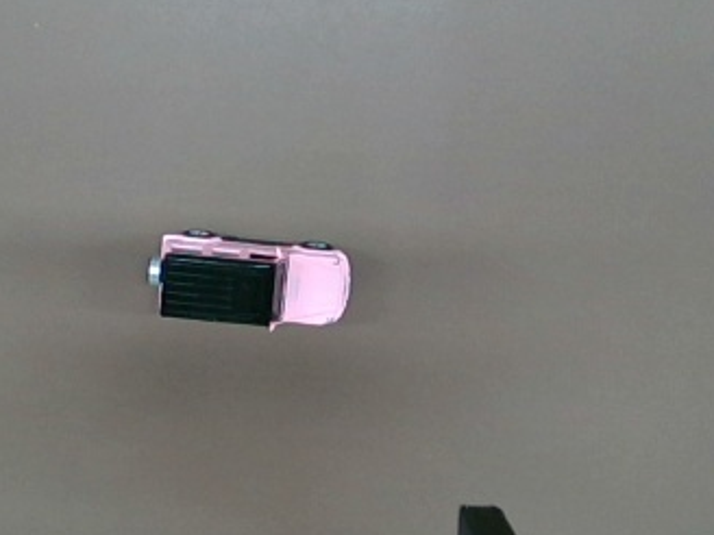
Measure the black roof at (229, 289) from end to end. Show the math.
True size ~ 7.1 cm
Edges: (162, 284), (275, 294)
Size in the image = sqrt((275 - 162)**2 + (294 - 284)**2) = 113 px
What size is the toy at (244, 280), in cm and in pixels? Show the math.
True size ~ 12.8 cm
Edges: (149, 271), (348, 290)
Size in the image = sqrt((348 - 149)**2 + (290 - 271)**2) = 200 px
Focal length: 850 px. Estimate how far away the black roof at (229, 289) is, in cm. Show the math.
Depth = focal length * true size / size in the image = 850 * 7.1 / 113 = 53.4 cm
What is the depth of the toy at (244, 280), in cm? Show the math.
Depth = focal length * true size / size in the image = 850 * 12.8 / 200 = 54.4 cm
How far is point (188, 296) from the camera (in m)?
0.529
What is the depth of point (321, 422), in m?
0.596
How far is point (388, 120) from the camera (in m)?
0.561
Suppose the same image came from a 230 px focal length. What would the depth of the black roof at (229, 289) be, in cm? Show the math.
Depth = focal length * true size / size in the image = 230 * 7.1 / 113 = 14.5 cm
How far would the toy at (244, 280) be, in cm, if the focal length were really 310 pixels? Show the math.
Depth = focal length * true size / size in the image = 310 * 12.8 / 200 = 19.8 cm
